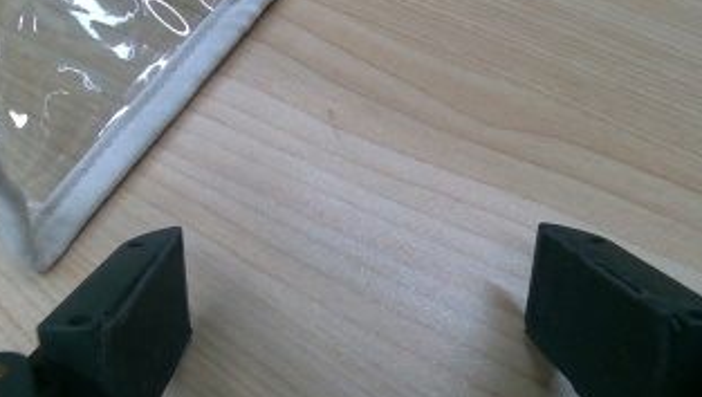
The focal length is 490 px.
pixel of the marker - Not in this picture
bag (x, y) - (111, 52)
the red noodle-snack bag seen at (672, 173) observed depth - No red noodle-snack bag in view
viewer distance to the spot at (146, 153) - 12.7cm
